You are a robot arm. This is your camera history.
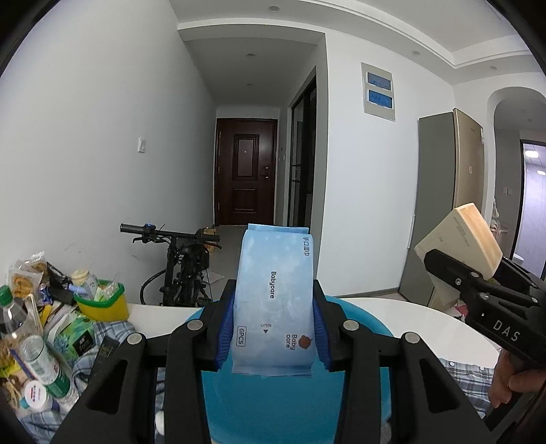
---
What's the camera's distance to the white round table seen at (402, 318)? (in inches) Roughly 17.9 inches
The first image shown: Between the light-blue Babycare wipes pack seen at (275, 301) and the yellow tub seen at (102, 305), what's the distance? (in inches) Roughly 17.3 inches
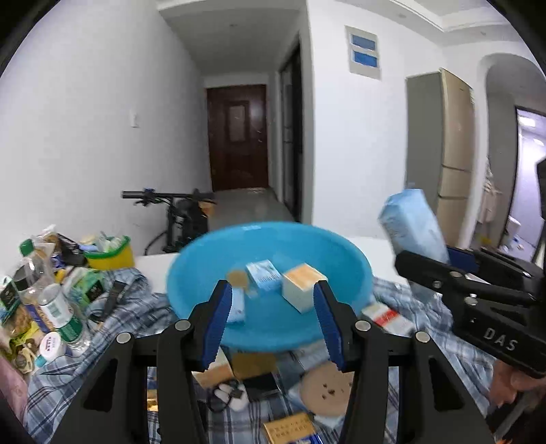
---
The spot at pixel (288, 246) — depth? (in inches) Roughly 19.2 inches
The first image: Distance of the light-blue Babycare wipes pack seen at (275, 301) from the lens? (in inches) Roughly 4.0 inches
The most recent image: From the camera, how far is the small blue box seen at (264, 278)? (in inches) Roughly 16.7 inches
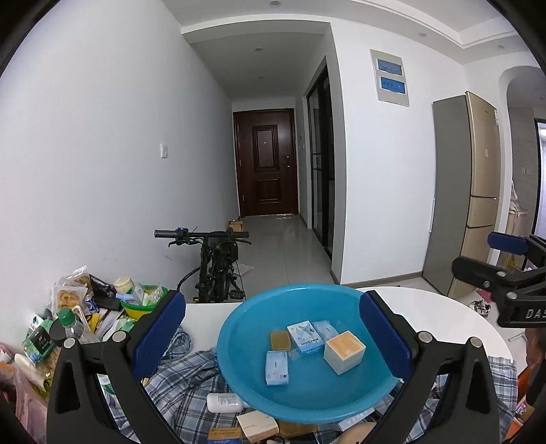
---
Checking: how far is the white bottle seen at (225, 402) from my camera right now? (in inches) Roughly 10.0 inches
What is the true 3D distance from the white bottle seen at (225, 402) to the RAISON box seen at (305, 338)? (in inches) Roughly 8.9 inches
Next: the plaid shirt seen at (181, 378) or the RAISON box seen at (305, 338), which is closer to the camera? The plaid shirt
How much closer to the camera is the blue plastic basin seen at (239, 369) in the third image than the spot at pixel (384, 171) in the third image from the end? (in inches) 48.3 inches
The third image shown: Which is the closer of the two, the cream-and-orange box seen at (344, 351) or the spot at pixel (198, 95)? The cream-and-orange box seen at (344, 351)
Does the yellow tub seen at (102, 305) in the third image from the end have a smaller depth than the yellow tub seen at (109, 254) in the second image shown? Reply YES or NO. YES
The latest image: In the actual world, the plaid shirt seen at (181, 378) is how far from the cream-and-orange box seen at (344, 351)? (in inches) Roughly 12.1 inches
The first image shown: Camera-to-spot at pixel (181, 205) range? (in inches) Roughly 79.7 inches
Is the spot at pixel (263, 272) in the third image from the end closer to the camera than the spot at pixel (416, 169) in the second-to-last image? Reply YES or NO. YES
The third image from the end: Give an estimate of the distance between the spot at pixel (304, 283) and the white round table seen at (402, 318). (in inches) Roughly 20.8 inches
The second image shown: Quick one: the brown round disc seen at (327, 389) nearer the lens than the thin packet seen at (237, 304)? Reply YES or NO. YES
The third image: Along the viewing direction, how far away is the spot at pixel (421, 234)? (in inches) Roughly 65.0 inches
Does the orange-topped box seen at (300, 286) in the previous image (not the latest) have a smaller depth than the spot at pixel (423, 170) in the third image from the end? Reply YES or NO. YES
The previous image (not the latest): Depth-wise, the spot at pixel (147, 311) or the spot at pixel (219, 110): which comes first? The spot at pixel (147, 311)
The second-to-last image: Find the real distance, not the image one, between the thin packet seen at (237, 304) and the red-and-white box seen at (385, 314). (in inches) Roughly 10.4 inches
